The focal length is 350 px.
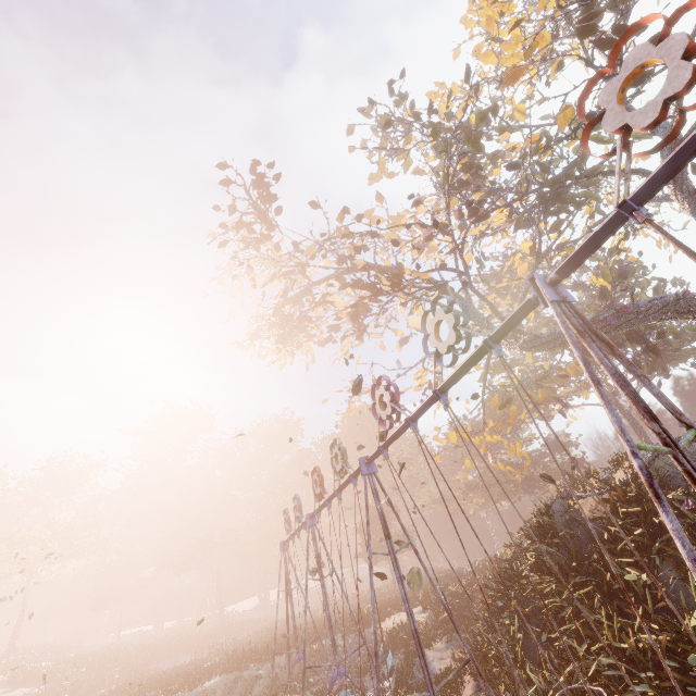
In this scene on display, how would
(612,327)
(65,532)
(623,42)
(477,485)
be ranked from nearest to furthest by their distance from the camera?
1. (623,42)
2. (612,327)
3. (477,485)
4. (65,532)

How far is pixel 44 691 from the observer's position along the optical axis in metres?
35.2

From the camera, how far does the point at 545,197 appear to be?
15.5m

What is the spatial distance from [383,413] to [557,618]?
27.0 ft

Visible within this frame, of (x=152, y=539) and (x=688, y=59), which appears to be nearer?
(x=688, y=59)

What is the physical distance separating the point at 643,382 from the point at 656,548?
338 inches

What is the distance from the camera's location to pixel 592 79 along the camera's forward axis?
351 centimetres

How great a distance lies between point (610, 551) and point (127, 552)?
76.4m

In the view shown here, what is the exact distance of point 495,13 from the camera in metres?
22.5

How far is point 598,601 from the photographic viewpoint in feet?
29.7

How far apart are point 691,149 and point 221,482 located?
75.0 meters

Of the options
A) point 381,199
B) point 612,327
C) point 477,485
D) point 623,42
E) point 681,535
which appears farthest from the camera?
point 477,485

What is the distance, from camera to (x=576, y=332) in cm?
366

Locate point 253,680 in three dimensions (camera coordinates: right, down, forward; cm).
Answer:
(-515, 1818, 1905)

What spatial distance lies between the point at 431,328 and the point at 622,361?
9.16ft

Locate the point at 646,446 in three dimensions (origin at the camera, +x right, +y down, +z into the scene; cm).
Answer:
(247, 81, 288)

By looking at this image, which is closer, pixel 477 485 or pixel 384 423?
pixel 384 423

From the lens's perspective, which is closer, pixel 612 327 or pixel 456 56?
pixel 612 327

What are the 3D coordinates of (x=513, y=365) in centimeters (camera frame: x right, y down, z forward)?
(1756, 190, 3684)

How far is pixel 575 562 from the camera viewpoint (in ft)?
32.7

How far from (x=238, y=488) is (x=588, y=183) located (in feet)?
221

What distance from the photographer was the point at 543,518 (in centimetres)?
1097

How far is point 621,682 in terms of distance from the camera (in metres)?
7.89
